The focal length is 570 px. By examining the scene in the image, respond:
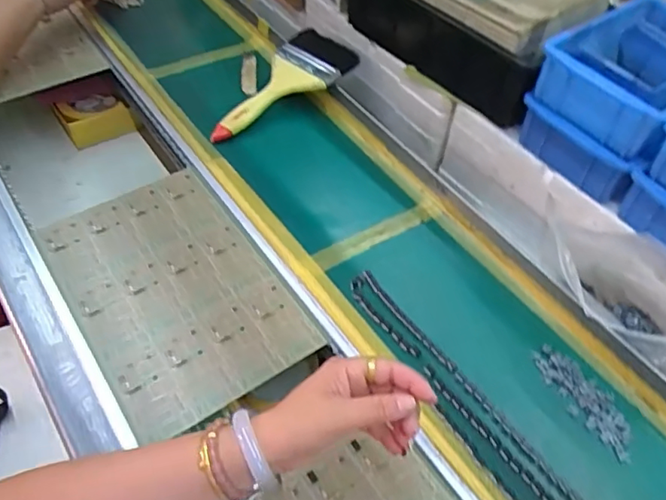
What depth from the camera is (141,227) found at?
64.9 centimetres

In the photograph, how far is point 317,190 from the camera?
0.69 metres

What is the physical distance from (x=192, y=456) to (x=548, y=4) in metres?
0.58

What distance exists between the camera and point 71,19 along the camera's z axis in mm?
903

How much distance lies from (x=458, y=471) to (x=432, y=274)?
0.20 metres

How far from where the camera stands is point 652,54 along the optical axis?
23.13 inches

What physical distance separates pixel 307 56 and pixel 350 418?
20.85 inches

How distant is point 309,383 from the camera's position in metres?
0.40

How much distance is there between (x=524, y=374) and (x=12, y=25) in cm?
86.8

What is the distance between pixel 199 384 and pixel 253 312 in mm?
86

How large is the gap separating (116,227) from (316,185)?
228 mm

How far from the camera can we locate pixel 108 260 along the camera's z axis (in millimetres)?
612

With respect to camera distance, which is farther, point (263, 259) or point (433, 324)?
point (263, 259)

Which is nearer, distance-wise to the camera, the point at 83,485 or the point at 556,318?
the point at 83,485

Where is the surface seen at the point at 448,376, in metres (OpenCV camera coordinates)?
(0.105, 0.115, 0.517)

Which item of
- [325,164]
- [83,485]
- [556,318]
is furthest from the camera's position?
[325,164]

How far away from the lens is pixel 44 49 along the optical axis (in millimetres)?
884

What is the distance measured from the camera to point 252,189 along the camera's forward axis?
0.67 meters

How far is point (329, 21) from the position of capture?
836mm

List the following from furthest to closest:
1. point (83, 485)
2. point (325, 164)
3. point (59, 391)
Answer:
1. point (325, 164)
2. point (59, 391)
3. point (83, 485)

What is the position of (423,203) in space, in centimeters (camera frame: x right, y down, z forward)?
(10.5, -5.4, 66.0)

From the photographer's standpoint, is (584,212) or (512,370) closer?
(512,370)

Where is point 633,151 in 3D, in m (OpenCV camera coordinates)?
(0.275, -0.090, 0.512)
